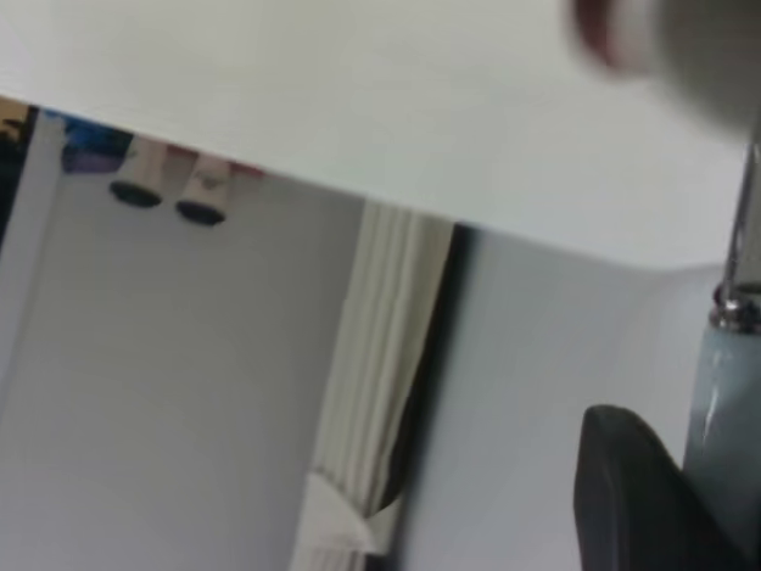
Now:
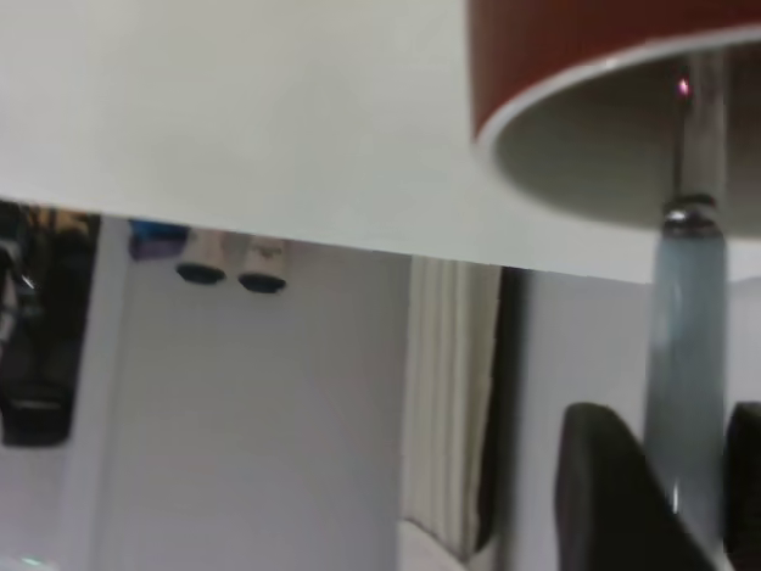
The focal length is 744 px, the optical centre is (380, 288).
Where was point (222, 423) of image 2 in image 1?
[139, 353]
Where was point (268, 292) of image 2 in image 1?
[205, 225]
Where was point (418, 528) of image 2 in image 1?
[326, 481]
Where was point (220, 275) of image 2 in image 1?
[157, 200]
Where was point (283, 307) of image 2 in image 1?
[218, 243]
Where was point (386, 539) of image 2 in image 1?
[293, 489]
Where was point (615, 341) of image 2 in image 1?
[553, 321]
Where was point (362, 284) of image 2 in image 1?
[304, 231]
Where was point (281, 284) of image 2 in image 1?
[221, 217]
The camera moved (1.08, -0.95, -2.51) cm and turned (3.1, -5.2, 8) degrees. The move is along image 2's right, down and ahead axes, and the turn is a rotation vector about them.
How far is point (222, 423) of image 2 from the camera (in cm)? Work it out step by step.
Match in image 1: (139, 353)
Lens distortion: small
Corrected for the turn = (139, 353) rotated by (-3.1, 5.2, -8) degrees = (224, 419)
Disparity in y = 419 - 423 = -4 px, too small to triangulate
Estimated depth: about 130.1 cm
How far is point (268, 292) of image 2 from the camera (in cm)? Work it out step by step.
Match in image 1: (205, 225)
Lens distortion: small
Corrected for the turn = (205, 225) rotated by (-3.1, 5.2, -8) degrees = (271, 286)
Disparity in y = 286 - 292 = -6 px, too small to triangulate
Estimated depth: about 133.6 cm
